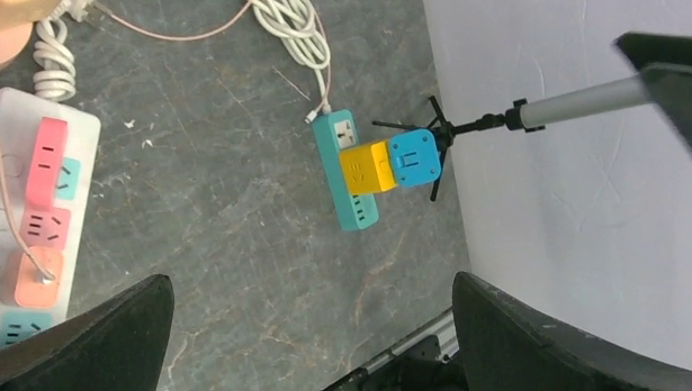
Of the spot at pixel (194, 102) and the spot at pixel (377, 23), the shallower in depth is the spot at pixel (194, 102).
The spot at pixel (221, 203) has a depth from the camera of 52.6 centimetres.
Between the spot at pixel (429, 7) and the spot at pixel (316, 381), the distance is 68.4 centimetres.
The z-distance from the camera to the spot at pixel (672, 208) is 74.6 centimetres.
The photo places the spot at pixel (429, 7) at a depth of 91.5 centimetres.
The distance between the lens and the spot at pixel (316, 381) is 60.0 centimetres.
